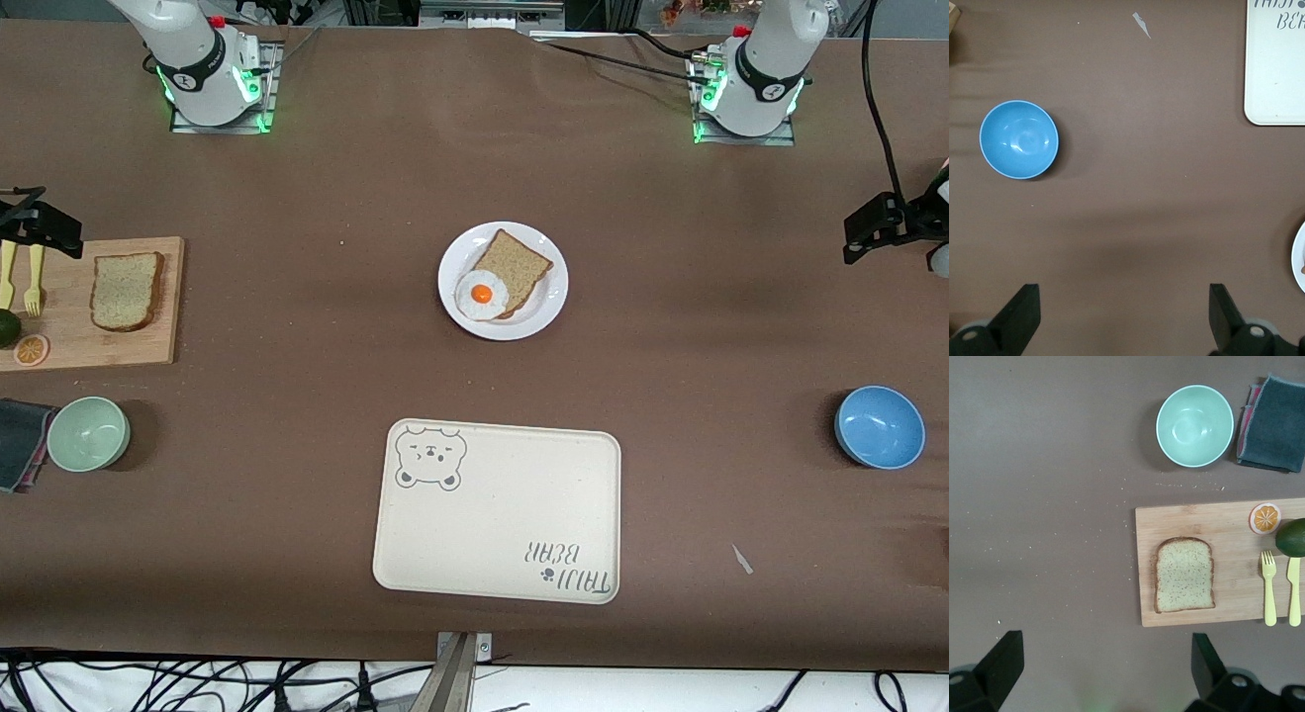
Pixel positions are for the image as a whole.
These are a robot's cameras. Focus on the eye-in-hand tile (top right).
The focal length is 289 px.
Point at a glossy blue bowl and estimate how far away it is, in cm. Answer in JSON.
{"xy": [1019, 140], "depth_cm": 52.8}
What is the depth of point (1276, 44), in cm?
53.7
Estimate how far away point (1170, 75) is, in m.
0.54
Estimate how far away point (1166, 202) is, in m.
0.56
